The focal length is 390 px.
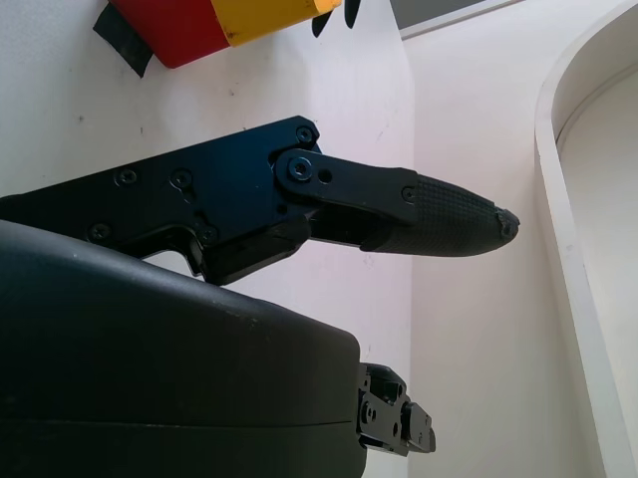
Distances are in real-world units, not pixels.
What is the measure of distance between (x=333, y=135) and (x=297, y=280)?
184 mm

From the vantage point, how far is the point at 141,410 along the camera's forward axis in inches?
2.13

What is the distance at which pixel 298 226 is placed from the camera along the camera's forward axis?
3.62 inches

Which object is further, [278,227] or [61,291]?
[278,227]

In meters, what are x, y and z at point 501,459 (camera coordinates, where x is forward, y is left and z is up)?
(0.565, -0.254, -0.320)

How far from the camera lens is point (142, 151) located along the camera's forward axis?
203 mm

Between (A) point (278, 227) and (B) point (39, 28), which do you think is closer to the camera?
(A) point (278, 227)

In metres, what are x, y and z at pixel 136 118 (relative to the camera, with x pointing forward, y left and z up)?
(0.202, 0.099, 0.063)

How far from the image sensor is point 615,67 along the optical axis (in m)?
0.91

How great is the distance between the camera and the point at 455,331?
0.68m

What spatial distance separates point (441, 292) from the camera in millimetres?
727

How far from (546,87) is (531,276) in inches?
15.02

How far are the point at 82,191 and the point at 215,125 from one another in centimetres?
20.0

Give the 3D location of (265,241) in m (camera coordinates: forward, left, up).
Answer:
(0.091, 0.014, 0.000)

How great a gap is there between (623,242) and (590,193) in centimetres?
12.7

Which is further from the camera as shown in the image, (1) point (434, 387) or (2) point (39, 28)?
(1) point (434, 387)

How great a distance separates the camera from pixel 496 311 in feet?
2.21

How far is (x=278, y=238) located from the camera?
0.09m

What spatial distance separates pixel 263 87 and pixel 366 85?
290mm

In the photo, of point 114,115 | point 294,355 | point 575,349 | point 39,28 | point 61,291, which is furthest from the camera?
point 575,349

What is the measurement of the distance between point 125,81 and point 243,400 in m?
0.19

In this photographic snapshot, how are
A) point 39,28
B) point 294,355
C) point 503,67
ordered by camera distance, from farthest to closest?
point 503,67 > point 39,28 > point 294,355

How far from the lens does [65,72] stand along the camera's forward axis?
170 millimetres
